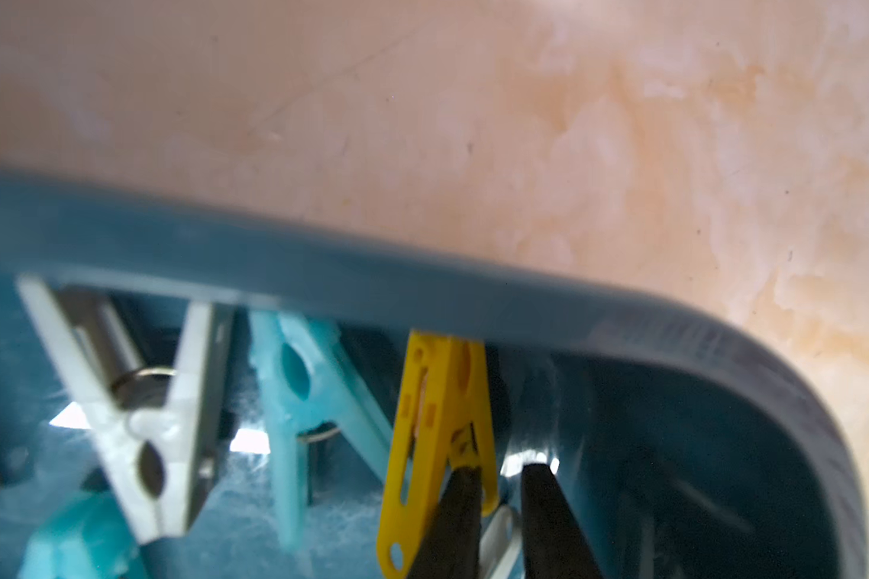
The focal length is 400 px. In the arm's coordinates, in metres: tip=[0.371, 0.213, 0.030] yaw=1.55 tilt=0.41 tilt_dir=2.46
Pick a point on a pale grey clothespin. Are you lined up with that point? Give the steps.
Pale grey clothespin: pixel (134, 414)
Where the gripper would land: (485, 471)
Gap right in the image: about -0.071 m
Gap up in the image: about 0.028 m
Image right, in the arm's axes = (cos(yaw), sin(yaw)) = (cos(1.55), sin(1.55)) = (0.021, 1.000)
Image up, in the arm's axes = (-sin(yaw), cos(yaw)) = (-1.000, 0.021)
Move = gap right * image right + gap up * image up = -0.071 * (0.021, 1.000) + 0.028 * (-1.000, 0.021) = (-0.029, -0.070) m
Goal = tip + move = (0.371, 0.213) + (-0.029, -0.070) = (0.342, 0.143) m
Distance to move = sqrt((-0.029)^2 + (-0.070)^2) = 0.076 m
Lined up (within 0.02 m)? 0.076 >= 0.02, so no
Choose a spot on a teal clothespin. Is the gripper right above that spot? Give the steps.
Teal clothespin: pixel (306, 407)
Where the gripper would land: (485, 471)
Gap right in the image: about -0.041 m
Gap up in the image: about 0.025 m
Image right, in the arm's axes = (cos(yaw), sin(yaw)) = (cos(1.55), sin(1.55)) = (0.021, 1.000)
Image up, in the arm's axes = (-sin(yaw), cos(yaw)) = (-1.000, 0.021)
Move = gap right * image right + gap up * image up = -0.041 * (0.021, 1.000) + 0.025 * (-1.000, 0.021) = (-0.026, -0.040) m
Goal = tip + move = (0.371, 0.213) + (-0.026, -0.040) = (0.345, 0.173) m
Distance to move = sqrt((-0.026)^2 + (-0.040)^2) = 0.048 m
Lined up (within 0.02 m)? 0.048 >= 0.02, so no
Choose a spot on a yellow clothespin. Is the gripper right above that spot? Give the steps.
Yellow clothespin: pixel (435, 444)
Where the gripper would land: (485, 471)
Gap right in the image: about -0.015 m
Gap up in the image: about 0.022 m
Image right, in the arm's axes = (cos(yaw), sin(yaw)) = (cos(1.55), sin(1.55)) = (0.021, 1.000)
Image up, in the arm's axes = (-sin(yaw), cos(yaw)) = (-1.000, 0.021)
Move = gap right * image right + gap up * image up = -0.015 * (0.021, 1.000) + 0.022 * (-1.000, 0.021) = (-0.022, -0.015) m
Goal = tip + move = (0.371, 0.213) + (-0.022, -0.015) = (0.349, 0.198) m
Distance to move = sqrt((-0.022)^2 + (-0.015)^2) = 0.027 m
Lined up (within 0.02 m)? 0.027 >= 0.02, so no
